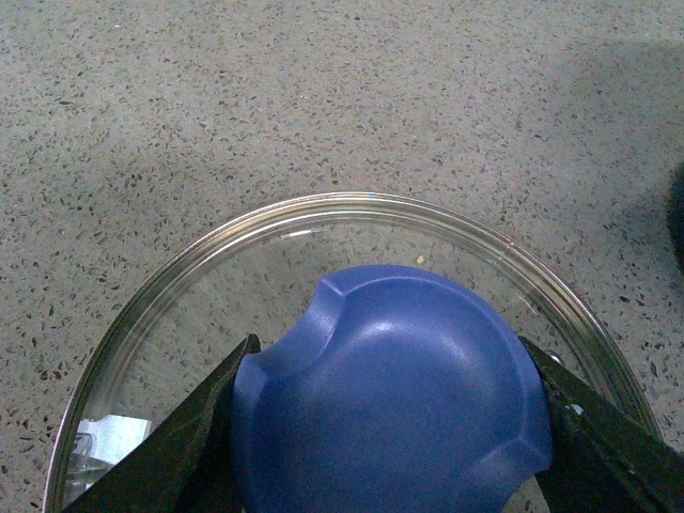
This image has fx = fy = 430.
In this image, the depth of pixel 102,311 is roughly 142 millimetres.
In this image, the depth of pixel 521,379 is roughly 79 millimetres.
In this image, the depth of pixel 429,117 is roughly 199 millimetres.
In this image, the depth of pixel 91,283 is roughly 147 millimetres.
